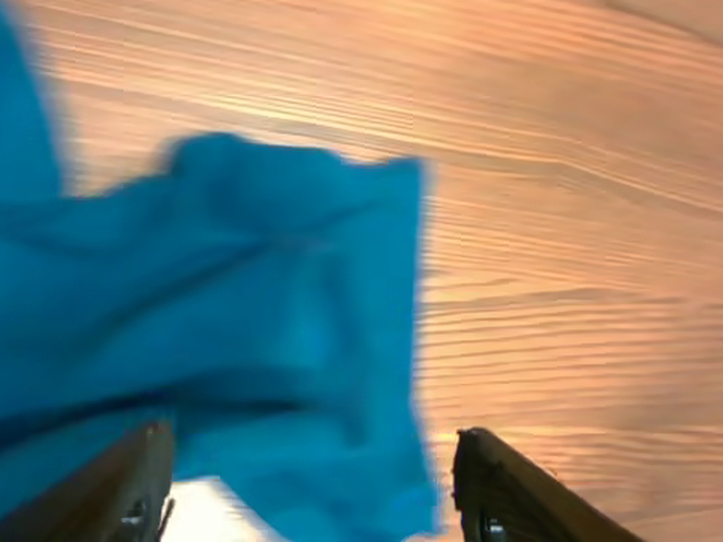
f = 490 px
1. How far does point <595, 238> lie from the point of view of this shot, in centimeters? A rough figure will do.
44
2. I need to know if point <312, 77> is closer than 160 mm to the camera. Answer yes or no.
no
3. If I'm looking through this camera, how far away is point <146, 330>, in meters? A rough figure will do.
0.27
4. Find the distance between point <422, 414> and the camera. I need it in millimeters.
371
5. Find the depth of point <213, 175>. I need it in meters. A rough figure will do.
0.29
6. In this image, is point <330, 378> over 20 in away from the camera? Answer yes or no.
no
